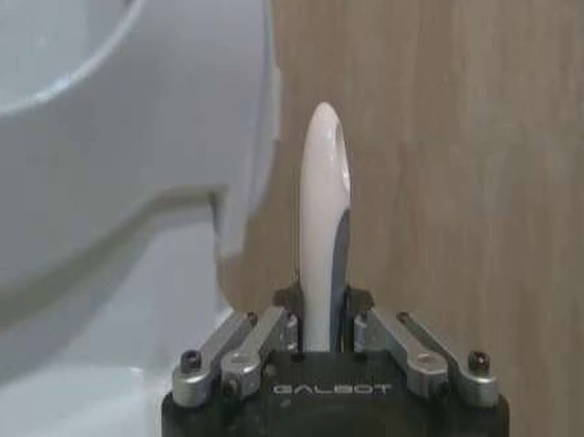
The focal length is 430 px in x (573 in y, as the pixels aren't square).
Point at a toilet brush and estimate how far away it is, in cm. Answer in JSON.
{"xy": [324, 229], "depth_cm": 18.4}
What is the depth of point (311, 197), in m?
0.191
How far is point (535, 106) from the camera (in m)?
0.457
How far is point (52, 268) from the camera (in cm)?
20.4
